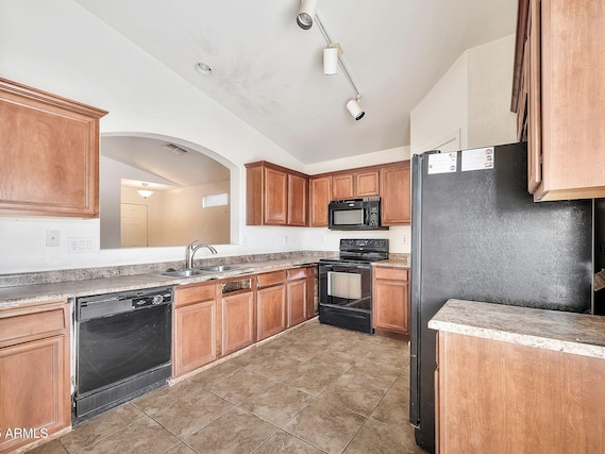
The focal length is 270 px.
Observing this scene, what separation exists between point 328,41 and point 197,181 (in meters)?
5.26

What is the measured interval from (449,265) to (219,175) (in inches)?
224

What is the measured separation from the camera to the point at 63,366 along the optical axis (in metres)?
1.75

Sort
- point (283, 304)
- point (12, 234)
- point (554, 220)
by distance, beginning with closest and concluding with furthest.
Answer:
point (554, 220), point (12, 234), point (283, 304)

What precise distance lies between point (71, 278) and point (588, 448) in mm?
3092

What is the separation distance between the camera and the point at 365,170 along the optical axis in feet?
12.5

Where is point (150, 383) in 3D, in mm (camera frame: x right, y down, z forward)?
(-1197, 1236, 2184)

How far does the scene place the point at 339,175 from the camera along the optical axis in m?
4.04

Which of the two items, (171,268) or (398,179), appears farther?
(398,179)

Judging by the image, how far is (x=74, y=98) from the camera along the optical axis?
2319 mm

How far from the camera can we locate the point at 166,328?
227cm

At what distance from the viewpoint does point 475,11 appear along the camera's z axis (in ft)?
6.61

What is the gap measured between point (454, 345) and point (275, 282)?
243cm

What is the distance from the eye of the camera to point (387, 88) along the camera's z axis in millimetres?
2868

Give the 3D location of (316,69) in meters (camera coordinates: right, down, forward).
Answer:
(0.15, -1.60, 2.73)

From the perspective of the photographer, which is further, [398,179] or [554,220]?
[398,179]

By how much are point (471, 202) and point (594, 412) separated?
36.8 inches

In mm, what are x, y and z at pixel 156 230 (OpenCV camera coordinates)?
(-4146, 88, 7889)

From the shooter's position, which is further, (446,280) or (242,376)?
(242,376)

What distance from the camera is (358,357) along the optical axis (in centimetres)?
275

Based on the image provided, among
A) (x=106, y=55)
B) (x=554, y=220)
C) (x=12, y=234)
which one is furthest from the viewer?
(x=106, y=55)

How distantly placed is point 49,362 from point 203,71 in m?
2.82

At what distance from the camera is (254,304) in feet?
9.91
